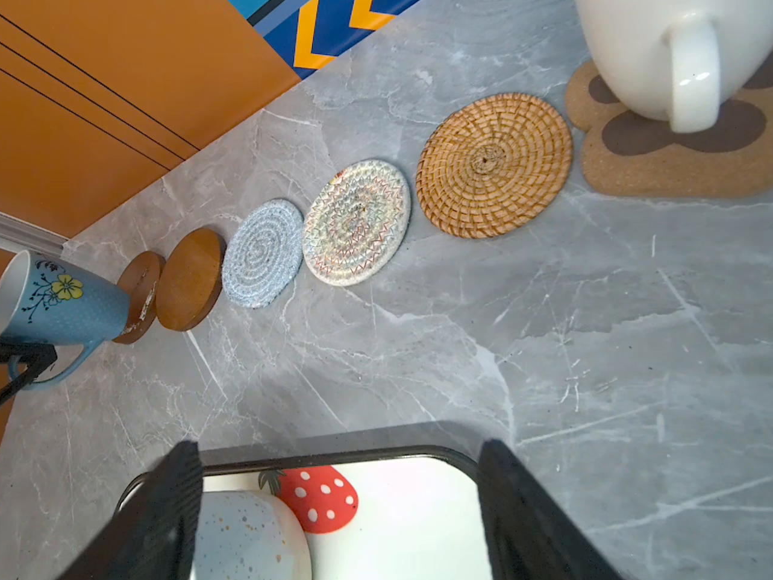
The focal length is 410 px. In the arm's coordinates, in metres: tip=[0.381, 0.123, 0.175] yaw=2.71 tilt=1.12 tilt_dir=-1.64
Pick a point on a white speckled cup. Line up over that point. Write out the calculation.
White speckled cup: pixel (252, 553)
Where the gripper would land: (527, 471)
Gap right in the picture ≈ -0.129 m
Gap up in the picture ≈ -0.033 m
Picture right, in the arm's axes = (cos(yaw), sin(yaw)) = (cos(2.71), sin(2.71)) = (-0.908, 0.418)
Picture up, in the arm's axes = (-sin(yaw), cos(yaw)) = (-0.418, -0.908)
Move = gap right · picture right + gap up · picture up = -0.129 · (-0.908, 0.418) + (-0.033) · (-0.418, -0.908) = (0.131, -0.024) m
Target = tip + move = (0.381, 0.123) + (0.131, -0.024) = (0.512, 0.099) m
Length of the move = √(0.131² + (-0.024)²) = 0.133 m
Already lined up (within 0.02 m)? 0.133 ≥ 0.02, so no
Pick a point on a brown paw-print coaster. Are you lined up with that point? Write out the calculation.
Brown paw-print coaster: pixel (726, 161)
Where the gripper would land: (527, 471)
Gap right in the picture ≈ 0.127 m
Gap up in the picture ≈ 0.125 m
Picture right, in the arm's axes = (cos(yaw), sin(yaw)) = (cos(2.71), sin(2.71)) = (-0.908, 0.418)
Picture up, in the arm's axes = (-sin(yaw), cos(yaw)) = (-0.418, -0.908)
Move = gap right · picture right + gap up · picture up = 0.127 · (-0.908, 0.418) + 0.125 · (-0.418, -0.908) = (-0.168, -0.060) m
Target = tip + move = (0.381, 0.123) + (-0.168, -0.060) = (0.213, 0.063) m
Length of the move = √((-0.168)² + (-0.060)²) = 0.178 m
Lined up (within 0.02 m)? 0.178 ≥ 0.02, so no
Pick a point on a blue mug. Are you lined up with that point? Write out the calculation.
Blue mug: pixel (55, 305)
Where the gripper would land: (527, 471)
Gap right in the picture ≈ -0.366 m
Gap up in the picture ≈ 0.134 m
Picture right, in the arm's axes = (cos(yaw), sin(yaw)) = (cos(2.71), sin(2.71)) = (-0.908, 0.418)
Picture up, in the arm's axes = (-sin(yaw), cos(yaw)) = (-0.418, -0.908)
Move = gap right · picture right + gap up · picture up = -0.366 · (-0.908, 0.418) + 0.134 · (-0.418, -0.908) = (0.276, -0.275) m
Target = tip + move = (0.381, 0.123) + (0.276, -0.275) = (0.657, -0.152) m
Length of the move = √(0.276² + (-0.275)²) = 0.390 m
Lined up (within 0.02 m)? 0.390 ≥ 0.02, so no
